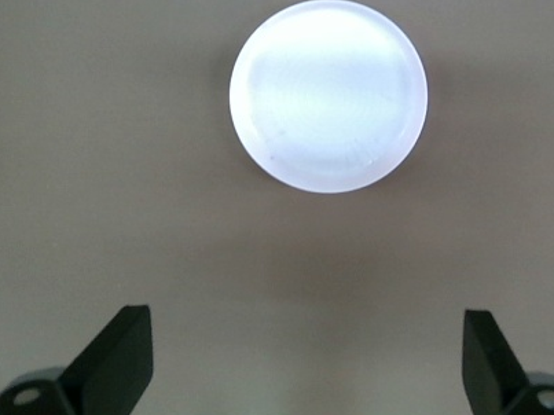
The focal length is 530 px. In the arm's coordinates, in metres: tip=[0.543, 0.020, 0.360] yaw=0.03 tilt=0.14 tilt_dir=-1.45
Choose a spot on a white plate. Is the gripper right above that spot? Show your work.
White plate: pixel (330, 79)
Where the gripper would land: (327, 97)
Error right in the picture ≈ 0.005 m
Error up in the picture ≈ 0.018 m
Picture right, in the arm's axes = (cos(yaw), sin(yaw)) = (cos(0.03), sin(0.03)) = (1.000, 0.030)
Picture up, in the arm's axes = (-sin(yaw), cos(yaw)) = (-0.030, 1.000)
Move = error right × picture right + error up × picture up = 0.005 × (1.000, 0.030) + 0.018 × (-0.030, 1.000) = (0.004, 0.018) m
Target = tip + move = (0.543, 0.020) + (0.004, 0.018) = (0.547, 0.038) m
Length of the move = √(0.004² + 0.018²) = 0.018 m
Lined up (within 0.02 m)? 0.018 < 0.02, so yes
